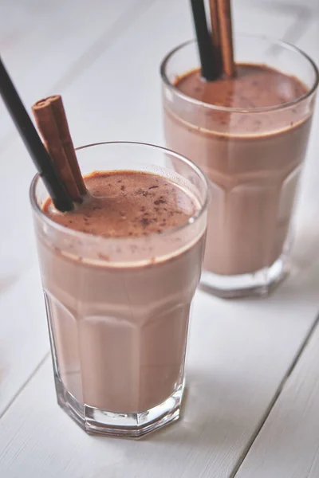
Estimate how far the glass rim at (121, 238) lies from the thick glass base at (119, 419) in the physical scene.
5.2 in.
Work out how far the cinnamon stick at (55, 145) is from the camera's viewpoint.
21.3 in.
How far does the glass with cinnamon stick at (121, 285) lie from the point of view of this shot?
21.1 in.
